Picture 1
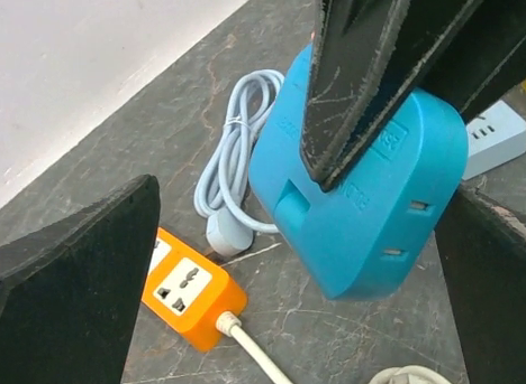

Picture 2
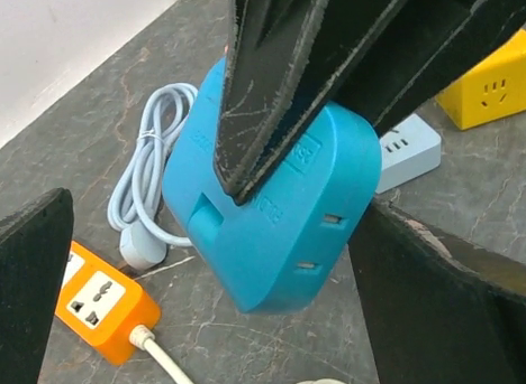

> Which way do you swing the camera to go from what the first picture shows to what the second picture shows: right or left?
Right
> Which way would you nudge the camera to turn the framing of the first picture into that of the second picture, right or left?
Right
